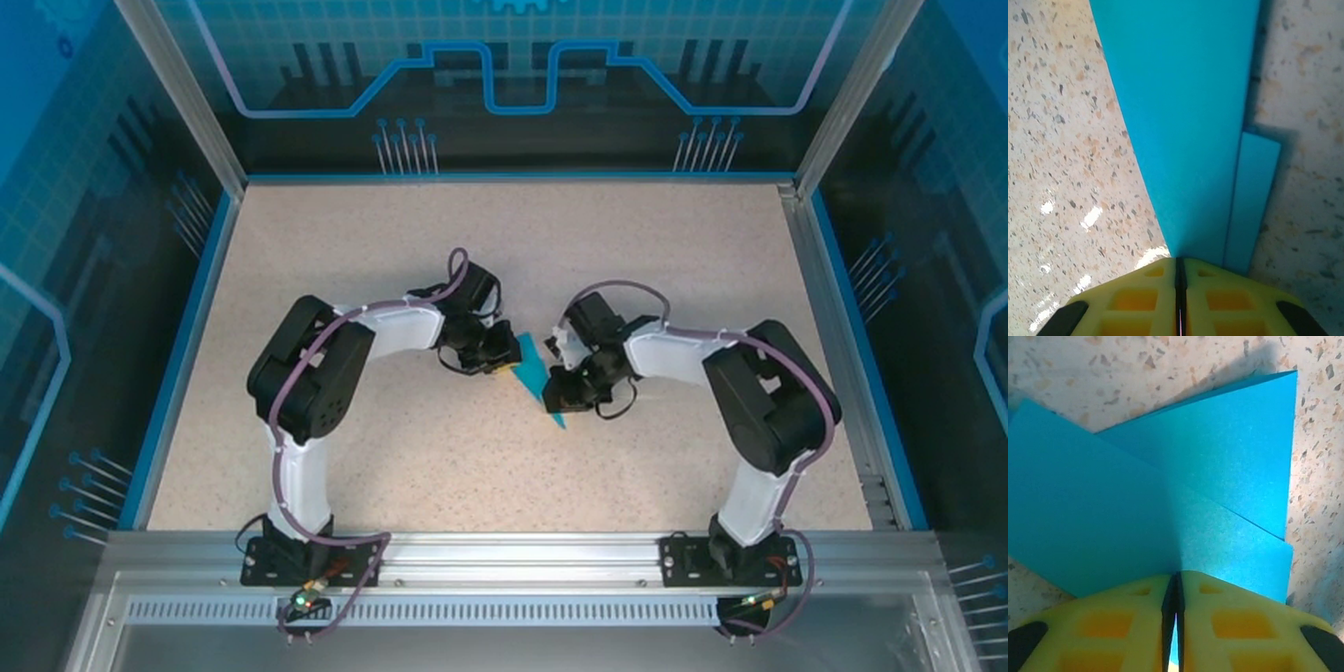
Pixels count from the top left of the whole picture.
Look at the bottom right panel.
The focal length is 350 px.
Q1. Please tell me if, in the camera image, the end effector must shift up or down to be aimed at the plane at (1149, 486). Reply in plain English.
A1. Up, in its own frame.

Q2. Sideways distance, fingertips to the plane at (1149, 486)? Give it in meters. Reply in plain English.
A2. Just about 0.005 m left.

